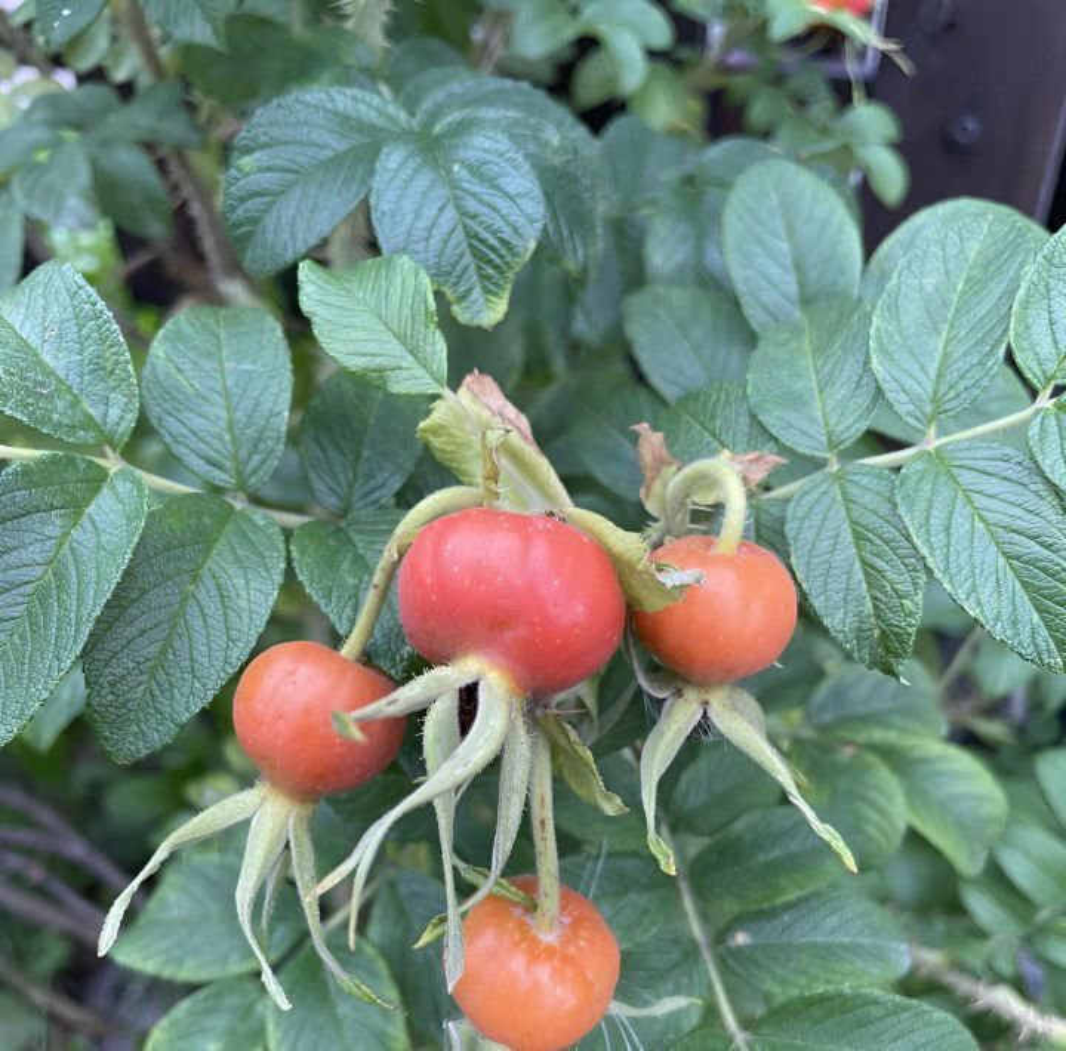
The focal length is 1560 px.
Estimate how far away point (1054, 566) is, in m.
0.19
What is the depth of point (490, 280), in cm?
20.6
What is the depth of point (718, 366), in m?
0.24
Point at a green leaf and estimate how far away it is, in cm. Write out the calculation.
Pixel: (179, 619)
Edges: (108, 752), (242, 512)
Span in the image = sqrt((242 - 108)^2 + (752 - 512)^2) = 275 px
Real span: about 3.4 cm
Depth = focal length * real span / span in the image = 1560 * 3.4 / 275 = 19.3 cm
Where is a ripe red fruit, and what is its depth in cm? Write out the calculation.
Pixel: (511, 597)
Edges: (401, 564), (624, 626)
Span in the image = sqrt((624 - 401)^2 + (626 - 564)^2) = 231 px
Real span: about 2.5 cm
Depth = focal length * real span / span in the image = 1560 * 2.5 / 231 = 16.9 cm
